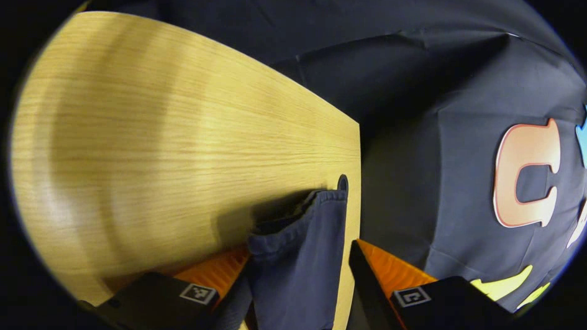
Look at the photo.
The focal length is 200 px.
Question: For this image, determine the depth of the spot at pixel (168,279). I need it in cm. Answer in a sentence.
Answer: It's roughly 6.4 centimetres from the lens.

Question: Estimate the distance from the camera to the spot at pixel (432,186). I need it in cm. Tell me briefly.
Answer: Approximately 31.3 centimetres.

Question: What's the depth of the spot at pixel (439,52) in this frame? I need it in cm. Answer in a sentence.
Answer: It's about 28.0 centimetres away.

